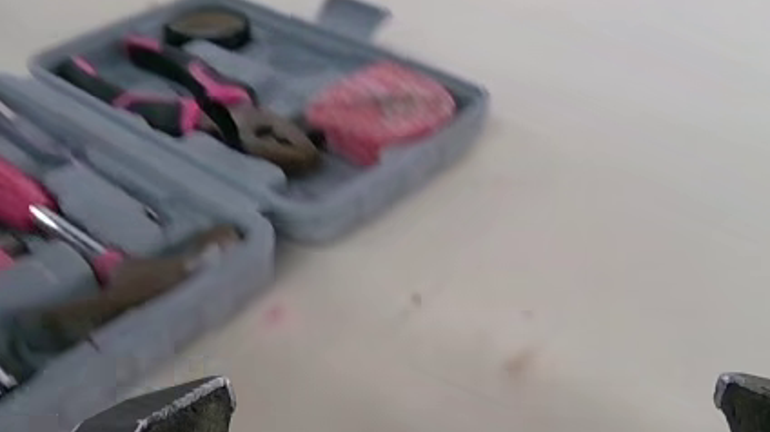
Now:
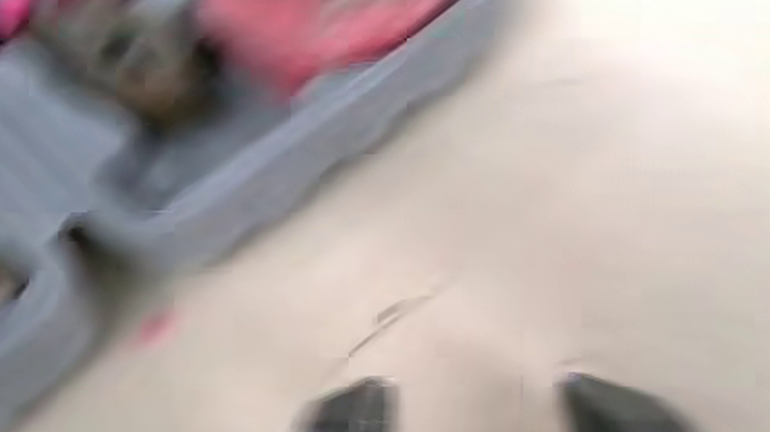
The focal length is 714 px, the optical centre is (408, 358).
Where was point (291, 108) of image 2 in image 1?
[373, 161]
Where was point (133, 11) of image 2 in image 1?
[268, 114]
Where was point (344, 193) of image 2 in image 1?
[398, 209]
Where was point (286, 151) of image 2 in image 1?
[381, 175]
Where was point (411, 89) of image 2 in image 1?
[436, 153]
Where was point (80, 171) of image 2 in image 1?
[256, 188]
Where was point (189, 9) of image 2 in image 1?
[303, 114]
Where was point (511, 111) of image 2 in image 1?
[480, 173]
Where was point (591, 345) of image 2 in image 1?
[547, 266]
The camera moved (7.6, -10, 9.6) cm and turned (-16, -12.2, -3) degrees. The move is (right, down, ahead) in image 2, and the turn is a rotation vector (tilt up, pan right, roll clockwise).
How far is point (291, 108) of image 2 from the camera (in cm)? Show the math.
Match in image 1: (373, 161)
Lens distortion: small
Without the rotation = (373, 161) rotated by (16, 12.2, 3) degrees = (550, -82)
Disparity in x = 550 - 291 = 259 px
Pixels from centre = 550 - 408 = 142 px
Depth = (focal length * move right - pixels from centre * move ahead) / disparity = (714 * 7.6 - 142 * 9.6) / 259 = (5426.4 - 1363.2) / 259 = 4063.2 / 259 = 15.7 cm
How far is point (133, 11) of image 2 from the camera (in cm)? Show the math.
Match in image 1: (268, 114)
Lens distortion: small
Without the rotation = (268, 114) rotated by (16, 12.2, 3) degrees = (434, -137)
Disparity in x = 434 - 133 = 301 px
Pixels from centre = 434 - 408 = 26 px
Depth = (focal length * move right - pixels from centre * move ahead) / disparity = (714 * 7.6 - 26 * 9.6) / 301 = (5426.4 - 249.6) / 301 = 5176.8 / 301 = 17.2 cm
